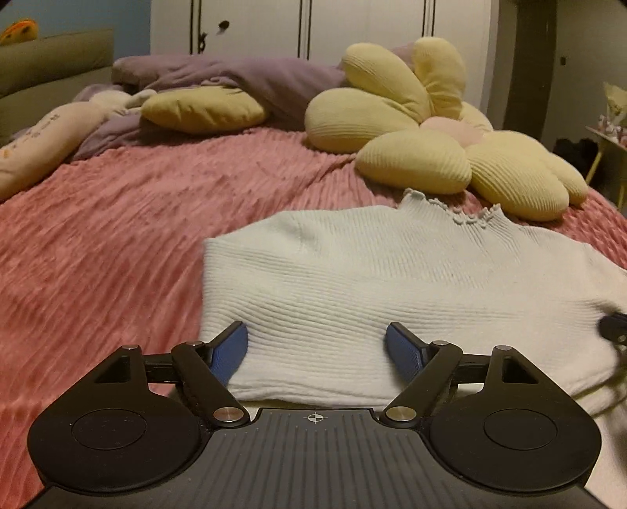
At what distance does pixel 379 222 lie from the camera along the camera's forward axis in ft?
0.837

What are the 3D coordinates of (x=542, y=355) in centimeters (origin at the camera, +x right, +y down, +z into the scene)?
(14.6, 6.2, 13.8)

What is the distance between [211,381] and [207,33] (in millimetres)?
2333

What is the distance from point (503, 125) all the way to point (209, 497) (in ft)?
13.766

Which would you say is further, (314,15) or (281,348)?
(314,15)

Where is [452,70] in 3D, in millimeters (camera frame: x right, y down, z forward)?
(288, -391, 467)

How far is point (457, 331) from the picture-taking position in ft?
0.521

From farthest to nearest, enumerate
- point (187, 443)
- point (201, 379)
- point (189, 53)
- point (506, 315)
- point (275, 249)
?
point (189, 53), point (275, 249), point (506, 315), point (201, 379), point (187, 443)

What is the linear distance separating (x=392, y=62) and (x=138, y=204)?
50.6 centimetres

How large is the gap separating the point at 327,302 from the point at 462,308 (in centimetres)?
9.0

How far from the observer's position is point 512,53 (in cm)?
234.7

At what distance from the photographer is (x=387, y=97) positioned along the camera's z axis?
46.0 cm

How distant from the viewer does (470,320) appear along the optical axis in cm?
16.6

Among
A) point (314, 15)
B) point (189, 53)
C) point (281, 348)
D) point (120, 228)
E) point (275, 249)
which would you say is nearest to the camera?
point (281, 348)

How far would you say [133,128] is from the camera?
1.764 feet

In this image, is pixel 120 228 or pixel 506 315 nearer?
pixel 506 315

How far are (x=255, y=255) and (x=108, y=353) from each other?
0.129 m

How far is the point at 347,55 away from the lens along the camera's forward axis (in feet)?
1.474

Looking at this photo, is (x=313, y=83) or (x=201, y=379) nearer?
(x=201, y=379)

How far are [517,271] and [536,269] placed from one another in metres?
0.026

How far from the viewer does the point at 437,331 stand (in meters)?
0.160

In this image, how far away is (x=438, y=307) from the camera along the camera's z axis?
6.88 inches

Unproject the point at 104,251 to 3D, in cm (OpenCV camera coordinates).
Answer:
(-19.9, -0.6, 22.5)
